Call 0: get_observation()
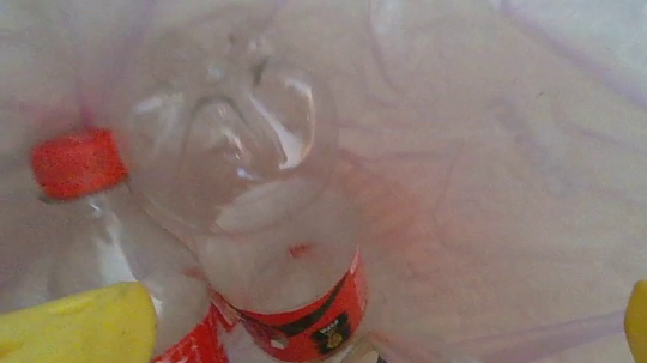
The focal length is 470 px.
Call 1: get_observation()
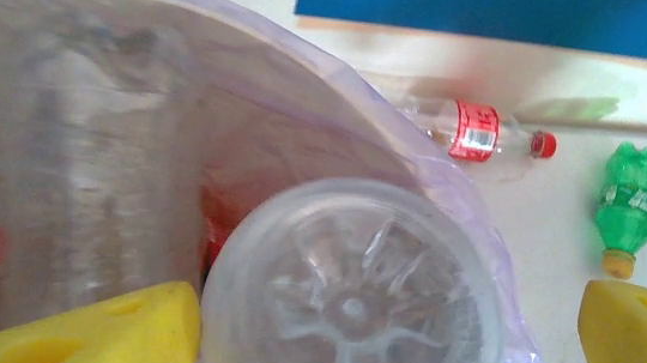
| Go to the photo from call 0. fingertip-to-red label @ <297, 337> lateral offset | Left 41mm |
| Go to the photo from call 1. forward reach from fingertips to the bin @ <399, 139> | 73mm |
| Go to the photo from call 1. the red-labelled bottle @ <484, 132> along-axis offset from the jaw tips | 363mm |
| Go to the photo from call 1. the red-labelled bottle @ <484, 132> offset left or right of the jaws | Right 100mm |
